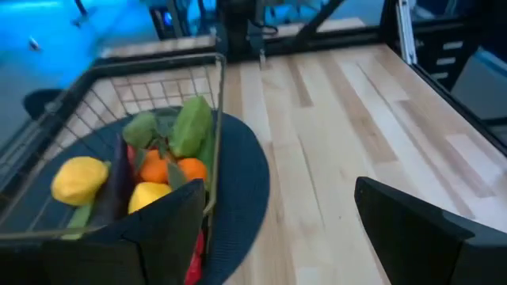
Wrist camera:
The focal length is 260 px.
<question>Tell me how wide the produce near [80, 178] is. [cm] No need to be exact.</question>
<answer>approx. 5 centimetres</answer>
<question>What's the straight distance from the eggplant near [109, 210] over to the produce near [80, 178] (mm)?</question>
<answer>approx. 50 millimetres</answer>
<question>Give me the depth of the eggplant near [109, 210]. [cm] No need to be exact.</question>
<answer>approx. 29 centimetres</answer>
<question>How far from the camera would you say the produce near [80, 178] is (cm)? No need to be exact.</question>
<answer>approx. 29 centimetres</answer>
